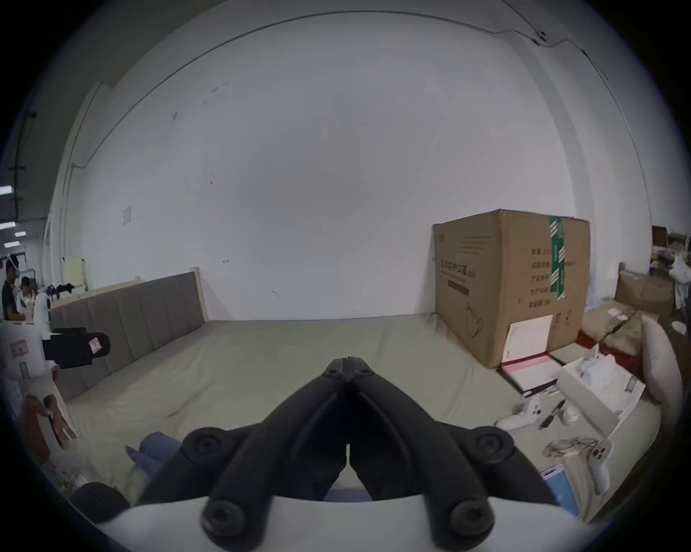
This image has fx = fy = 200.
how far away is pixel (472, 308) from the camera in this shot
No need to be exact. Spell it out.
Six hundred fifty-five millimetres
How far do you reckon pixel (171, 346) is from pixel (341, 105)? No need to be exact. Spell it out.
One thousand six hundred seventy-four millimetres
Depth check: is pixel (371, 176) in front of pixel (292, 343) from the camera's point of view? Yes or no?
No
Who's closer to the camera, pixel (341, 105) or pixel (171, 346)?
Pixel (171, 346)
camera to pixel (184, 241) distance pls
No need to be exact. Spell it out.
One thousand one hundred sixty-five millimetres
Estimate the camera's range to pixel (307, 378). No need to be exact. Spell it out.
Five hundred ninety-one millimetres
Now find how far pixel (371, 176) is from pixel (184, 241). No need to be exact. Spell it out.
One thousand three hundred thirty-eight millimetres
